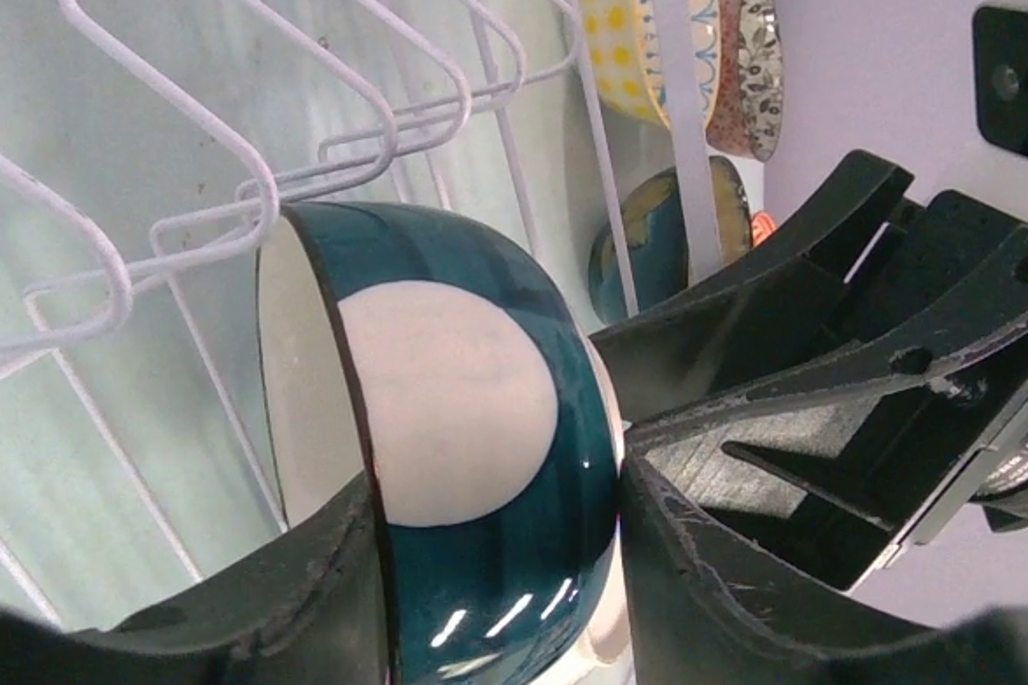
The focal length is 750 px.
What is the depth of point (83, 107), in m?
0.180
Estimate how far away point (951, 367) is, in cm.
16.8
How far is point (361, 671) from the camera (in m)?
0.096
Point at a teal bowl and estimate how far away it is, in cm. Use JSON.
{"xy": [464, 466], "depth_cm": 12.2}
